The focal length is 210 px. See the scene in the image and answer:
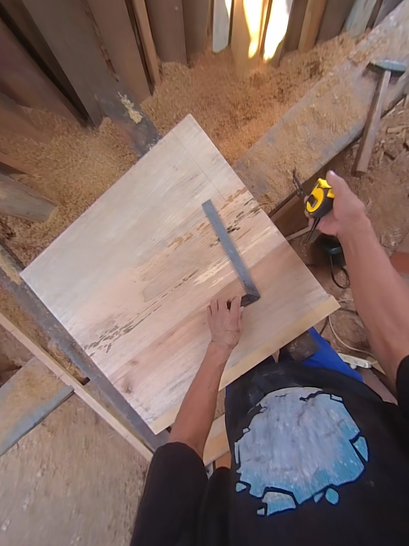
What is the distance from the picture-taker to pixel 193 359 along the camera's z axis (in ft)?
1.995

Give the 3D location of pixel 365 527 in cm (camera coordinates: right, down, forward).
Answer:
(13.8, 21.8, 17.6)

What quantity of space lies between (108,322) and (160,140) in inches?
21.08

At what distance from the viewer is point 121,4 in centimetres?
56.8

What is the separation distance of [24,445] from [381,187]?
2811 millimetres

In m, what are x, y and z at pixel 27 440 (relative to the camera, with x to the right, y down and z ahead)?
(-1.264, 1.197, 1.466)

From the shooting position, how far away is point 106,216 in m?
0.579

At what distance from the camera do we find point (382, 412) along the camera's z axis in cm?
26.9

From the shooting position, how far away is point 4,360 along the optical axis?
1179 millimetres

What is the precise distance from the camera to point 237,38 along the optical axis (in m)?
0.783

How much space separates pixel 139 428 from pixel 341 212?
839 mm

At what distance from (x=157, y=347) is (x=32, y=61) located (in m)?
0.930

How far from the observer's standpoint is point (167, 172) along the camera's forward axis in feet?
1.827

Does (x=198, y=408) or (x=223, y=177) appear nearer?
(x=198, y=408)

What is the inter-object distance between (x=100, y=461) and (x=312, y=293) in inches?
73.01

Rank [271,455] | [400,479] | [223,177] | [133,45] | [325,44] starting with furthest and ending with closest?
[325,44] → [133,45] → [223,177] → [271,455] → [400,479]

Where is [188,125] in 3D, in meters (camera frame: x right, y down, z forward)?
(-0.042, -0.381, 0.529)

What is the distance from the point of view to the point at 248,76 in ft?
2.872

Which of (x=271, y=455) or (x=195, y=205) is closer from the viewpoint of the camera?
(x=271, y=455)

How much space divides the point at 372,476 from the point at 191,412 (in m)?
0.313

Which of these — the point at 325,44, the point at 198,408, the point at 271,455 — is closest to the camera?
the point at 271,455

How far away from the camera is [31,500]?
1498 millimetres
